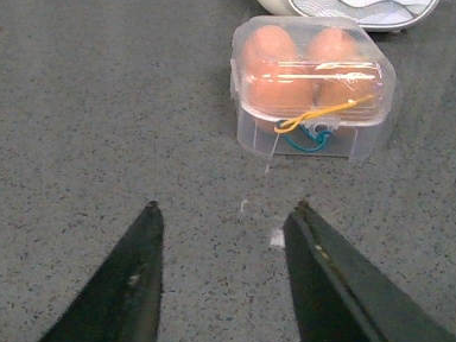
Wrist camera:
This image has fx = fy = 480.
Figure out the distance from the fingertips to the box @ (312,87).
21.5 cm
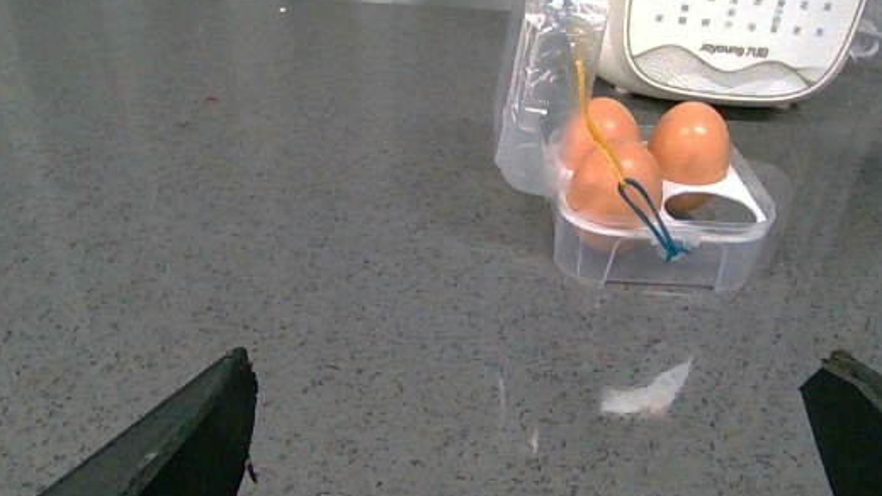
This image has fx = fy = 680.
Figure out the distance from the fingertips to the egg @ (609,112).
25.7 cm
